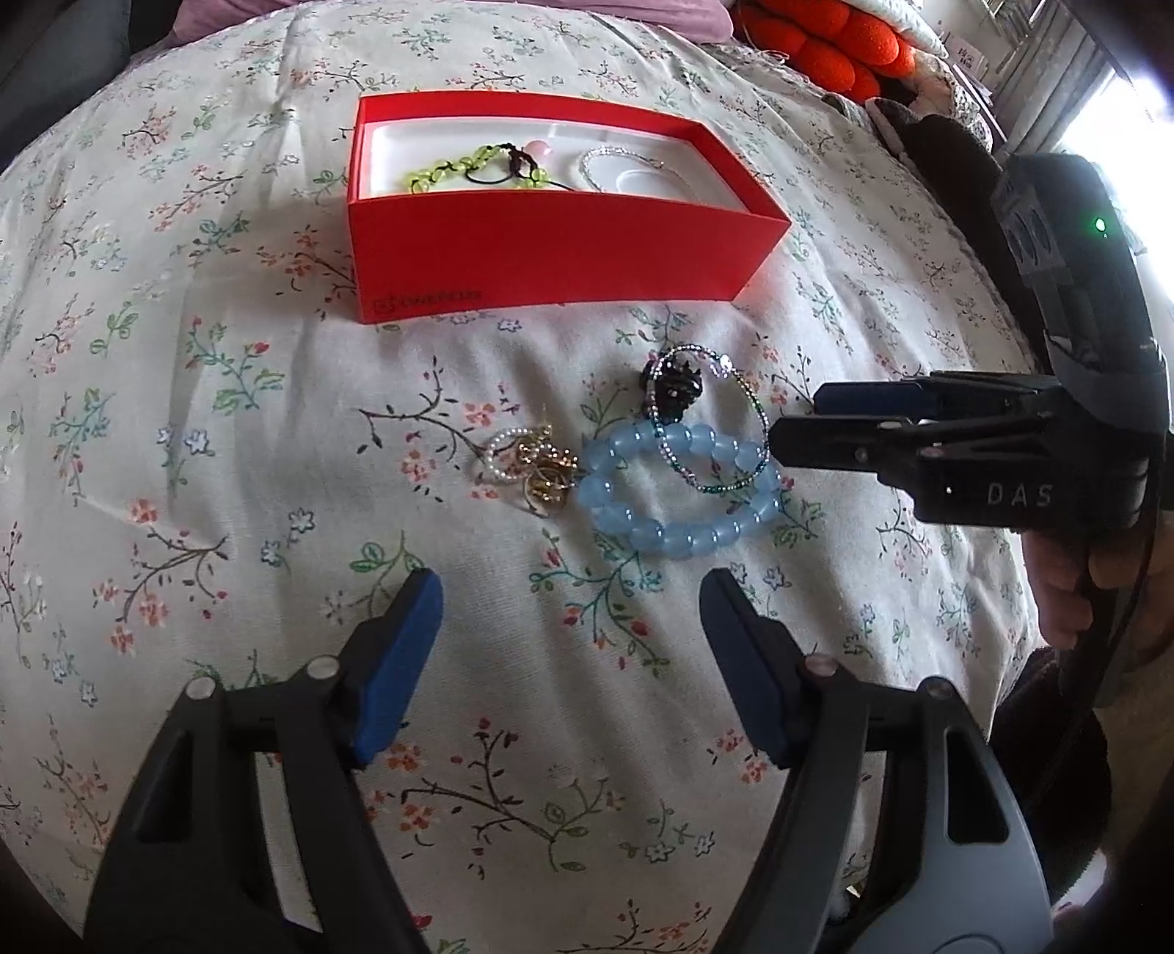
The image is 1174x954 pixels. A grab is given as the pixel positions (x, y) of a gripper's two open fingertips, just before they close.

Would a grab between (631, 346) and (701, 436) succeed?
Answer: Yes

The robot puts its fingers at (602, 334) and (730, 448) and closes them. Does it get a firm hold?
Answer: No

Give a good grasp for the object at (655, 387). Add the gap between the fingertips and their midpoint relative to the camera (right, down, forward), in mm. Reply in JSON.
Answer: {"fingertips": [[626, 354], [707, 429]], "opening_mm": 42, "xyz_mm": [38, -27, 169]}

